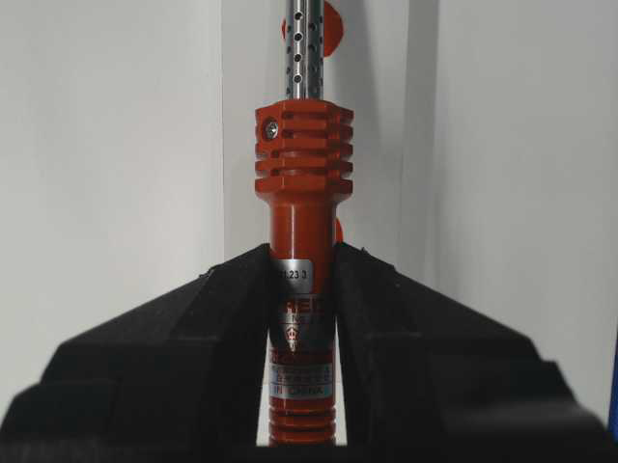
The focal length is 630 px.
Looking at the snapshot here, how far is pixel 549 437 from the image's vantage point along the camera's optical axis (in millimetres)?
65

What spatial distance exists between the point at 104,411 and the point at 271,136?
0.322ft

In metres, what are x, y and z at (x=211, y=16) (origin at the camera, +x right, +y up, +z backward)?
(-0.029, 0.070, -0.196)

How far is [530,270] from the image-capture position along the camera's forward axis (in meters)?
0.217

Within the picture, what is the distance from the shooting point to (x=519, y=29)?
20.1cm

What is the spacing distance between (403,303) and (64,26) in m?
0.154

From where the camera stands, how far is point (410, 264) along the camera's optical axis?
215 mm

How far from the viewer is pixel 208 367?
2.96 inches

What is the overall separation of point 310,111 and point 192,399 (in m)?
0.093

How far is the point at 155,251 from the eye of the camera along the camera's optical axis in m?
0.211

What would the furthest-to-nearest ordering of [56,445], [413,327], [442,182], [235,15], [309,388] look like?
1. [442,182]
2. [235,15]
3. [309,388]
4. [413,327]
5. [56,445]

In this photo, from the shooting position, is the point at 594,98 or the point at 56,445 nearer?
the point at 56,445

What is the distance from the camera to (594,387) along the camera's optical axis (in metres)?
0.226

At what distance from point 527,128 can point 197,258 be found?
118mm

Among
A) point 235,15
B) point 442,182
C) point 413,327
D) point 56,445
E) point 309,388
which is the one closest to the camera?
point 56,445

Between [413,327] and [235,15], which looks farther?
[235,15]

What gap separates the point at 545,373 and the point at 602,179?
16.0cm

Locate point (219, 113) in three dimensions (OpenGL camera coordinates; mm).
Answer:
(-27, 41, -202)

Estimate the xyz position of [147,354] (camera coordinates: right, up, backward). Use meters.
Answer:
(-0.020, -0.014, -0.078)

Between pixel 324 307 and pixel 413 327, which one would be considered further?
pixel 324 307

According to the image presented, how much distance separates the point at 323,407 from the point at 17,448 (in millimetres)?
93

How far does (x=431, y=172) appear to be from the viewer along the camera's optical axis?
209 mm

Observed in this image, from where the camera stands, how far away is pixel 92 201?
0.207 metres
